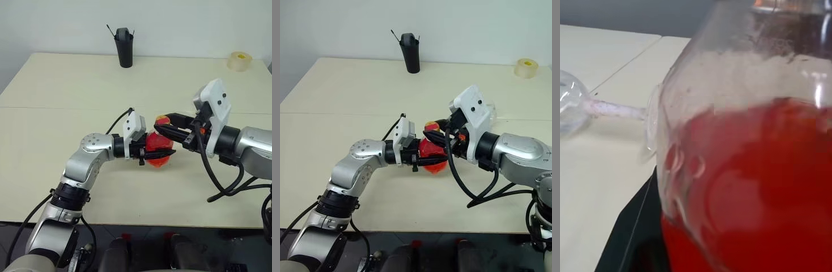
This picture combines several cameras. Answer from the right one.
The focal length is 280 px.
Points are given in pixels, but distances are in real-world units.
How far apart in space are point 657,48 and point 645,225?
1.657 ft

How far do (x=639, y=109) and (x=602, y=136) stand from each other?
3.61 inches

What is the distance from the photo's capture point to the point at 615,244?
0.205ft

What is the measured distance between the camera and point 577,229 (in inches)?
8.80

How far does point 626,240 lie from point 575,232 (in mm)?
183

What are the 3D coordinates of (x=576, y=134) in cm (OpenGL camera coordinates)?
(-12.9, 0.2, -31.7)

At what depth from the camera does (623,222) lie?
0.067 m

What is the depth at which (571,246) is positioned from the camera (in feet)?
0.695

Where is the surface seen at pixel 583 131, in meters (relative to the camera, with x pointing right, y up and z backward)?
(-0.123, 0.006, -0.321)

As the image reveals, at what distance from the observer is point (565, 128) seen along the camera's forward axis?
0.939 ft

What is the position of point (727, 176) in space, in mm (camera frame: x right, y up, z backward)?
(10, -13, -89)

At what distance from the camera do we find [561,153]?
296 mm

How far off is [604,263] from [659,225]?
1.4 cm

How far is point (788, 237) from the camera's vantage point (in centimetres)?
7.1

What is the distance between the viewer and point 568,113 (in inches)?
10.49

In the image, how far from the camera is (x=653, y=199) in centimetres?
7.3

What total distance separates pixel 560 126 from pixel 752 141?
0.229 m
